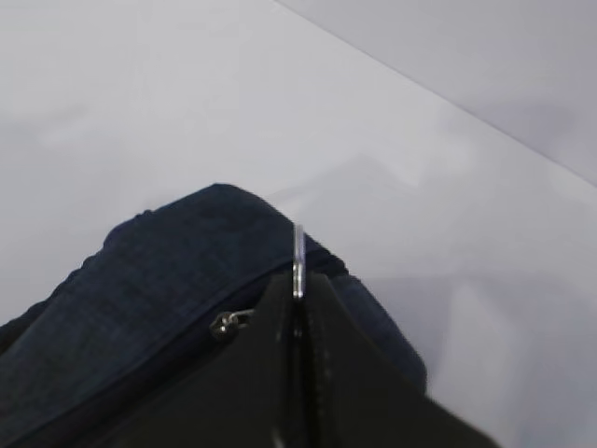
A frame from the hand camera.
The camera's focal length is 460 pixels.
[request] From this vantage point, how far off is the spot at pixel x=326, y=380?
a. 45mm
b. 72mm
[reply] b
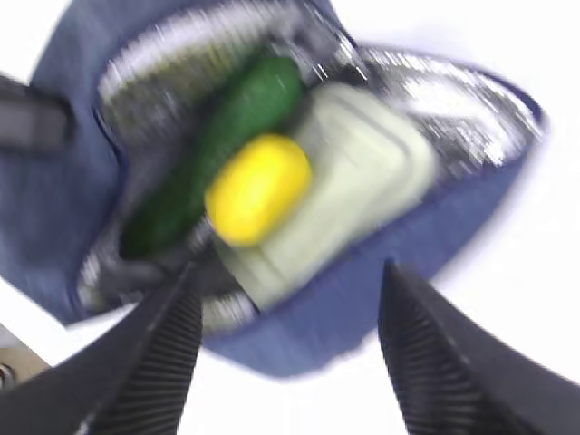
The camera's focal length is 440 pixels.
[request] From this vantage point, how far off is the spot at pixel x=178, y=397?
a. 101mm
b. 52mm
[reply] a
